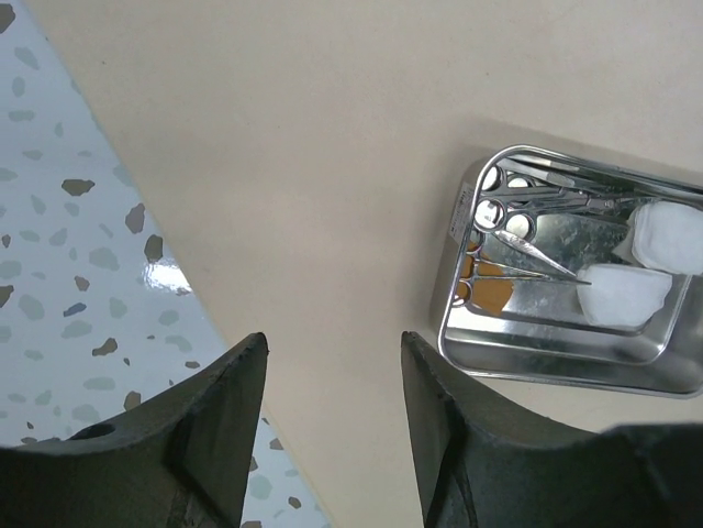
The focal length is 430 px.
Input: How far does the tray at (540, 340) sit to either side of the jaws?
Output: Centering the tool tip on the tray calls for a sideways translation of 160mm right.
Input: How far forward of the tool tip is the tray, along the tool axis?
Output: In the pointing direction, the distance still to close between the jaws and the tray is 109mm.
